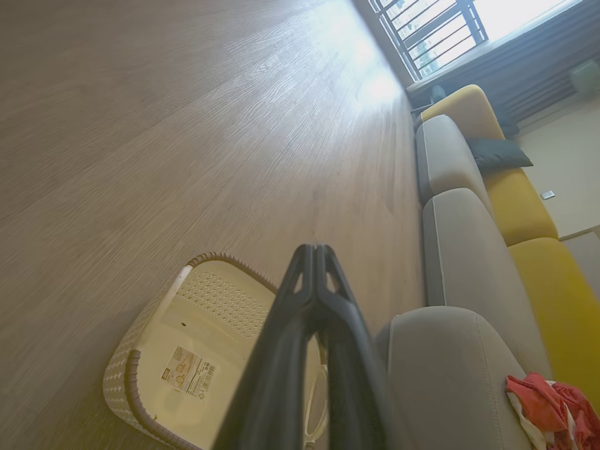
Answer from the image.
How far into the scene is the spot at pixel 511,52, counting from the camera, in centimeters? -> 289.7 cm
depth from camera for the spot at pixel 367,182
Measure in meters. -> 1.423 m
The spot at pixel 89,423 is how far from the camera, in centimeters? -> 40.0 cm
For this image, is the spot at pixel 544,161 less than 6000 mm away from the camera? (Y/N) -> Y
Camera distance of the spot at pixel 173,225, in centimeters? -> 59.9 cm
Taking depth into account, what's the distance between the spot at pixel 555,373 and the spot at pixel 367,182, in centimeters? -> 119.7 cm
